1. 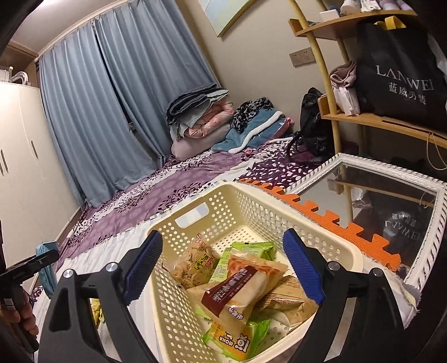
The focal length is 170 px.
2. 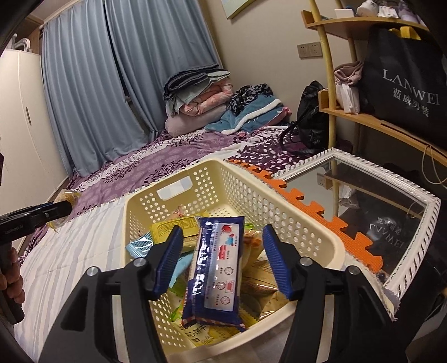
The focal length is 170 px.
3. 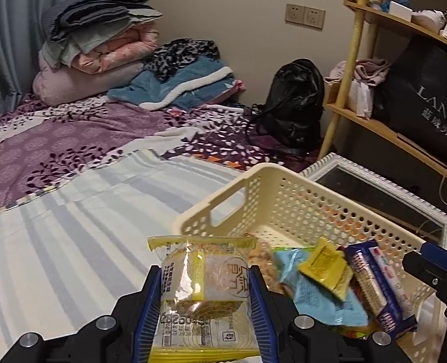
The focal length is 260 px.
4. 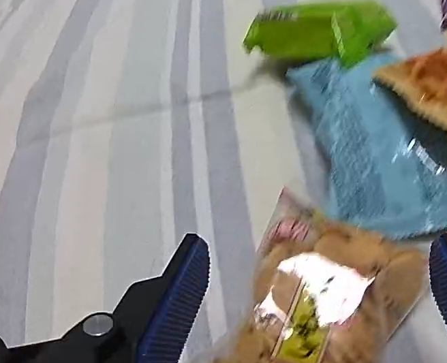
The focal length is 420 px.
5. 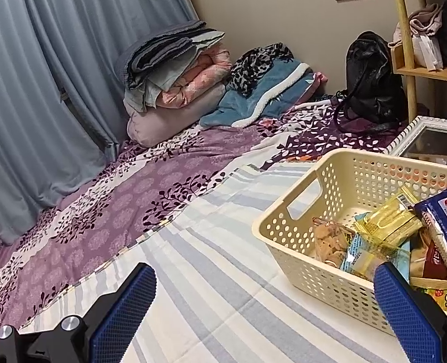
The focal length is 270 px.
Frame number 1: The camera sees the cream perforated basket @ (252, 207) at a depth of 280 mm.
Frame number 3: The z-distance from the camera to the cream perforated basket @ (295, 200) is 360 mm.
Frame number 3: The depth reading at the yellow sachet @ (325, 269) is 219 mm.
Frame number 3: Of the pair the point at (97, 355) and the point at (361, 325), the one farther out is the point at (361, 325).
